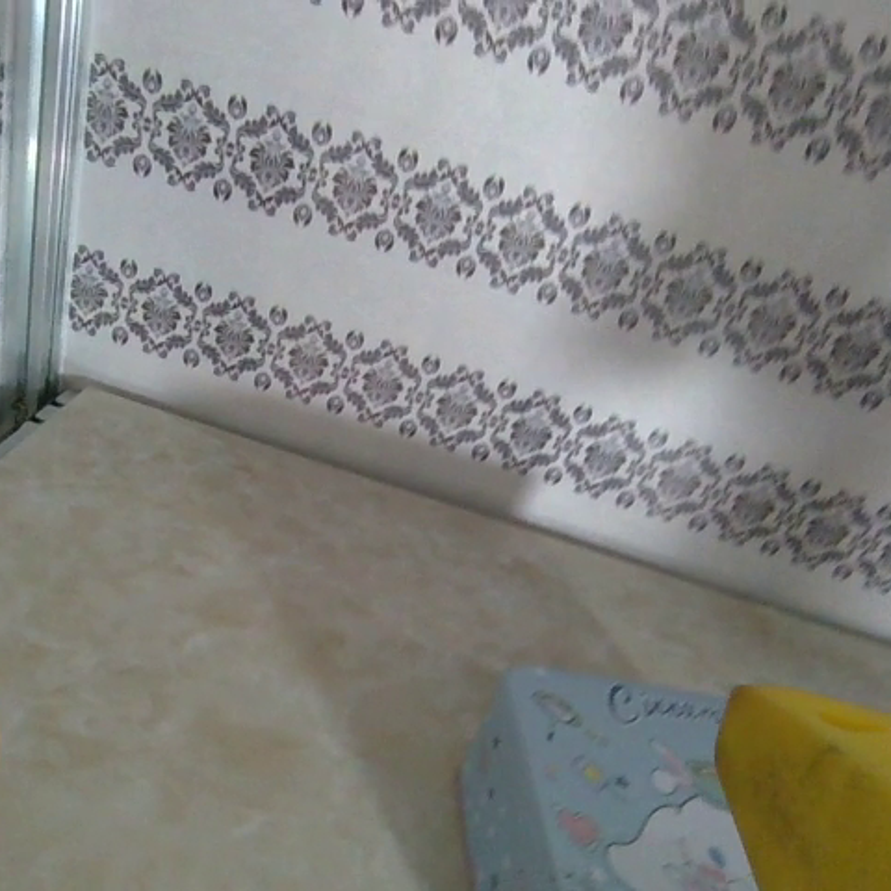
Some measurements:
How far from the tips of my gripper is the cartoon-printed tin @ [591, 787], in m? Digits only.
0.236
